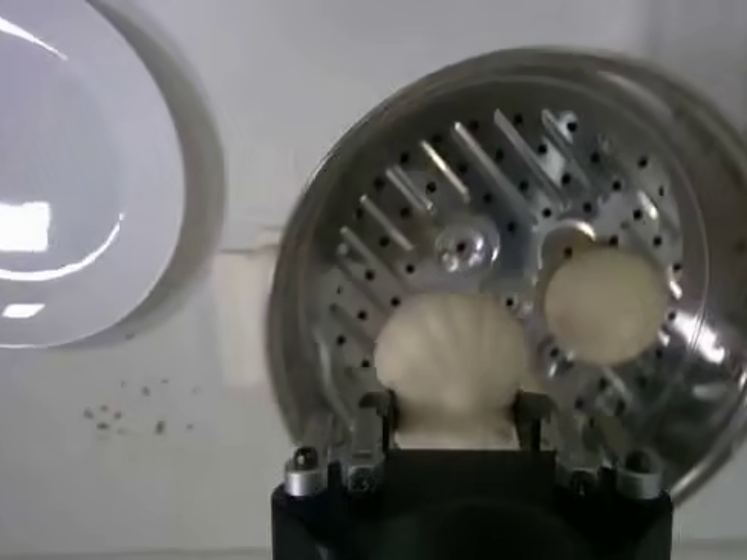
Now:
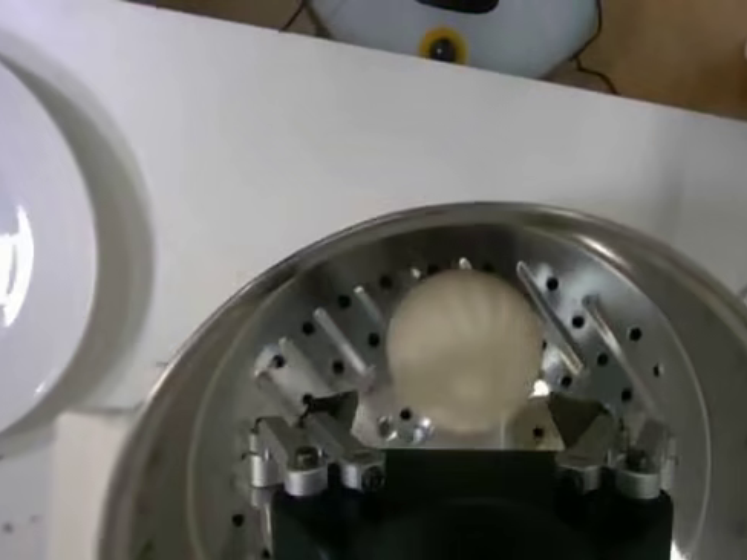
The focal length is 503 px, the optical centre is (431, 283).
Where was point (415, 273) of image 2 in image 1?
[458, 126]
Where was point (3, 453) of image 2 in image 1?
[133, 331]
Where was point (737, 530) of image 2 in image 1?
[729, 311]
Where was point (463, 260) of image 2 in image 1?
[497, 112]
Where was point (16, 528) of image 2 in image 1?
[151, 390]
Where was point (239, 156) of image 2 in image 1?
[285, 55]
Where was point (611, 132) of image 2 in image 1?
out of view
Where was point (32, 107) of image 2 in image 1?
[106, 29]
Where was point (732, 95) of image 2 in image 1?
out of view
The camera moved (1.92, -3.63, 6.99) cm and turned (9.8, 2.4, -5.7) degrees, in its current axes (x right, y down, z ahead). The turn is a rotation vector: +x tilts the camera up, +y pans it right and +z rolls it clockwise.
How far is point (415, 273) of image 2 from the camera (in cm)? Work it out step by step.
In image 1: (458, 126)
Lens distortion: small
With the camera's turn undone = (458, 126) rotated by (-9.8, -2.4, 5.7) degrees = (447, 219)
Parallax in y = 219 - 273 = -54 px
Pixels from centre = 219 - 283 = -64 px
Depth = (focal length · move down - pixels from centre · move ahead) / parallax = (503 · (-3.63) - (-64) · 6.99) / (-54) = (-1825.89 - (-447.36)) / (-54) = -1378.53 / (-54) = 25.5 cm
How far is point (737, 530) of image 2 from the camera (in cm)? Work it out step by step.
In image 1: (729, 311)
Lens distortion: small
With the camera's turn undone = (729, 311) rotated by (-9.8, -2.4, 5.7) degrees = (701, 426)
Parallax in y = 426 - 530 = -104 px
Pixels from centre = 426 - 283 = 143 px
Depth = (focal length · move down - pixels from centre · move ahead) / parallax = (503 · (-3.63) - 143 · 6.99) / (-104) = (-1825.89 - 999.57) / (-104) = -2825.46 / (-104) = 27.2 cm
